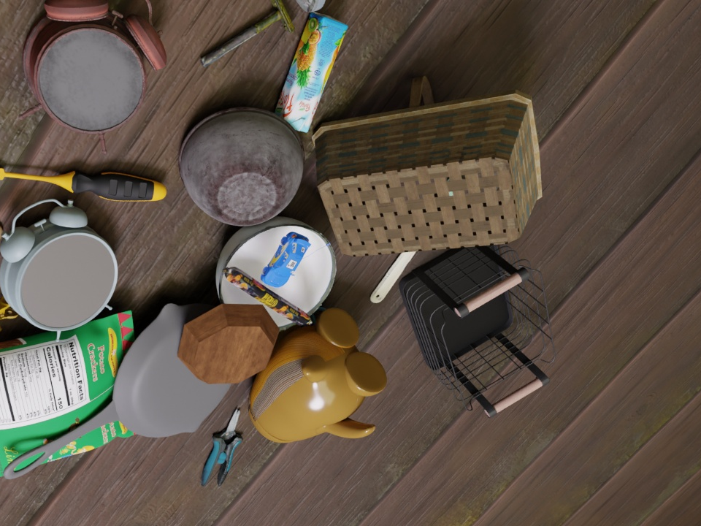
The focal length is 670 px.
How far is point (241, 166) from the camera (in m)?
0.715
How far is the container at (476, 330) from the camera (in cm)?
99.1
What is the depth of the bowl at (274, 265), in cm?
84.2
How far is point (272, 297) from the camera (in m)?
0.795
